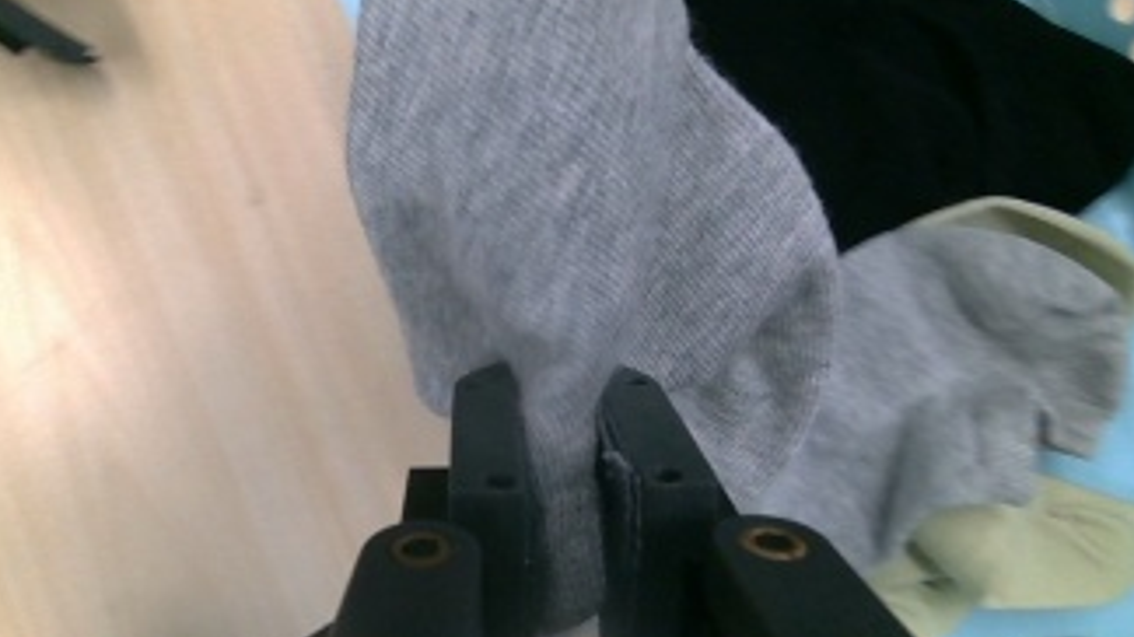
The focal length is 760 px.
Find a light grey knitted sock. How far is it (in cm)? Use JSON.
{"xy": [981, 334], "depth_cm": 21.6}
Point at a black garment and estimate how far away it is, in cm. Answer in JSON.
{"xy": [939, 99], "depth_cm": 21.9}
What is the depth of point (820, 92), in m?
0.226
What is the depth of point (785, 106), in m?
0.229
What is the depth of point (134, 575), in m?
0.249
